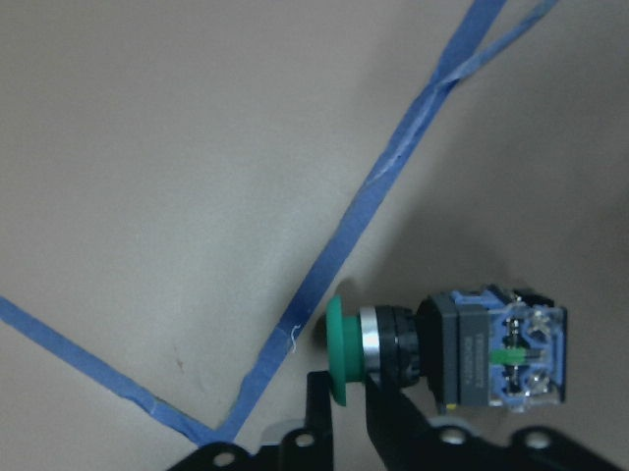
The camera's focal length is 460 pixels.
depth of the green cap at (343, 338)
157 millimeters
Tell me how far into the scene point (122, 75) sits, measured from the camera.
180 millimeters
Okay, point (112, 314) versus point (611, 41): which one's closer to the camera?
Point (611, 41)
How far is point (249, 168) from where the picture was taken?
179 millimeters
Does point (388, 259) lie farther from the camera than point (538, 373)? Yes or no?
Yes
